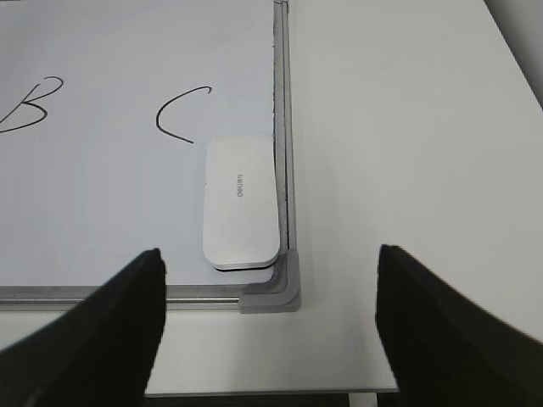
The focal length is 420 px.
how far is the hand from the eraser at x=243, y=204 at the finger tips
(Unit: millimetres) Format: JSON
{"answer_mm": 254}
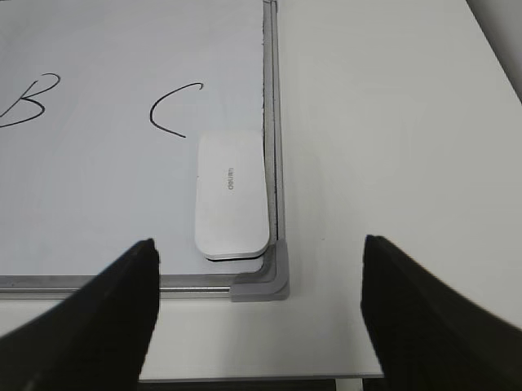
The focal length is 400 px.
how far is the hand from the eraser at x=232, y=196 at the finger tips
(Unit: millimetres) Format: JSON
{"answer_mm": 246}
